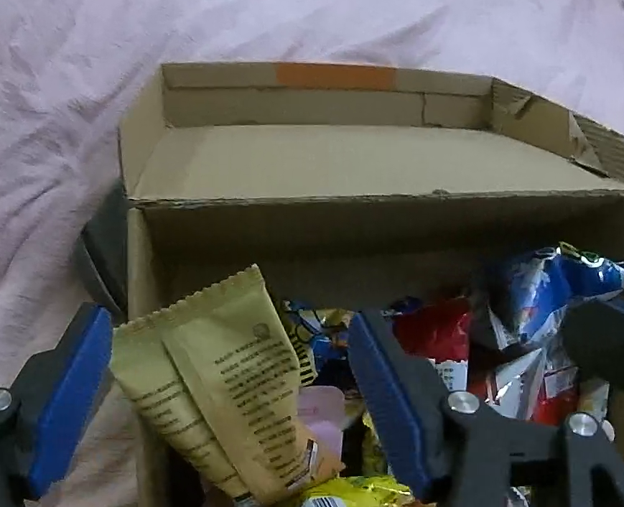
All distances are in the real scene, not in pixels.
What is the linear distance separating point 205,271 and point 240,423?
125mm

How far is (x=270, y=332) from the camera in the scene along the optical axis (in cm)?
14.6

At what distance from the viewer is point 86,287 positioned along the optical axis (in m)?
0.26

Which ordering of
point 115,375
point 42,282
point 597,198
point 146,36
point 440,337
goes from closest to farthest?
point 115,375, point 440,337, point 597,198, point 42,282, point 146,36

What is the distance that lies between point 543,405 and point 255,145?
23.9cm

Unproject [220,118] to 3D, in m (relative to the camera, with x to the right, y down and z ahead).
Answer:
(-0.066, -0.099, 0.311)

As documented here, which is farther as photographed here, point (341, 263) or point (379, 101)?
point (379, 101)

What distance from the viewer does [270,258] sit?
0.823ft

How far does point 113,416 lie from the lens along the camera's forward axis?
0.23 meters

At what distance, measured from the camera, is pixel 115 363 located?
0.13m

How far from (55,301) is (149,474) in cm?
17.4

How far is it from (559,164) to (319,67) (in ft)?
0.62

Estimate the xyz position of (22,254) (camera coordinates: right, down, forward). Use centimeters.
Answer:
(-20.7, 0.6, 27.1)

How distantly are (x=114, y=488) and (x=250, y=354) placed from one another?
15.2cm

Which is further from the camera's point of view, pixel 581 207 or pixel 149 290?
pixel 581 207

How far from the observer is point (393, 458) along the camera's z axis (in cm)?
8.5

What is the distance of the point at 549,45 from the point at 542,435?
2.392ft

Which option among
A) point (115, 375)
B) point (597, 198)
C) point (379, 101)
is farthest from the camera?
point (379, 101)

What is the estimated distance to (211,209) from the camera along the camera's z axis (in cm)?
16.3

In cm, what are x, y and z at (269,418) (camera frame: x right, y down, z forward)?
(-1.3, 5.7, 14.5)

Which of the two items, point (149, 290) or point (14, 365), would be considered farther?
point (14, 365)

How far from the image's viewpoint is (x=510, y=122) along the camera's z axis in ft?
1.12

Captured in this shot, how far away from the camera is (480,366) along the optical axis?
0.21m
